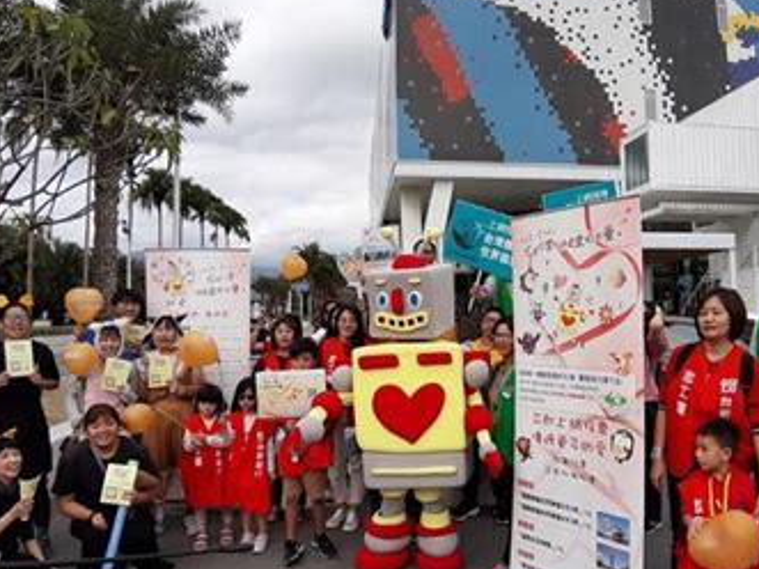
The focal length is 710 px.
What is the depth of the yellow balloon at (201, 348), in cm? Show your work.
Opposite edges: (177, 352), (218, 352)
Actual span ~ 28.0 cm
Span in the image = 218 - 177 = 41 px
Depth = focal length * actual span / span in the image = 710 * 28.0 / 41 = 484.9 cm
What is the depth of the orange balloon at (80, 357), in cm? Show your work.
Opposite edges: (61, 359), (99, 359)
Actual span ~ 24.8 cm
Span in the image = 99 - 61 = 38 px
Depth = focal length * actual span / span in the image = 710 * 24.8 / 38 = 463.4 cm
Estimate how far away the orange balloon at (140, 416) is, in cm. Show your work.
Opposite edges: (121, 417), (155, 417)
Actual span ~ 21.7 cm
Span in the image = 155 - 121 = 34 px
Depth = focal length * actual span / span in the image = 710 * 21.7 / 34 = 453.1 cm
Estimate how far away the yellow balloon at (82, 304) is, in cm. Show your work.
Opposite edges: (64, 305), (104, 305)
Actual span ~ 29.2 cm
Span in the image = 104 - 64 = 40 px
Depth = focal length * actual span / span in the image = 710 * 29.2 / 40 = 518.3 cm
